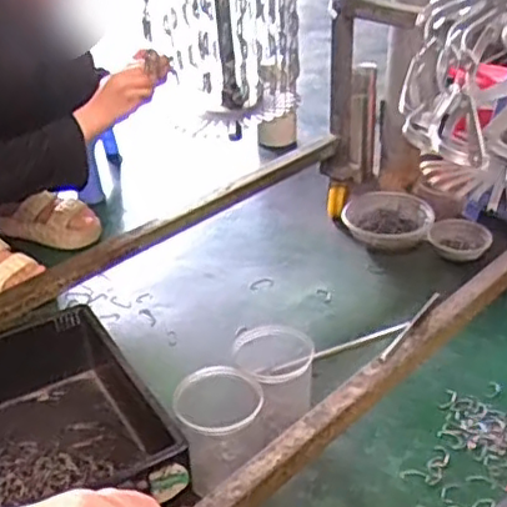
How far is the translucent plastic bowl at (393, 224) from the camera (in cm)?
136.5
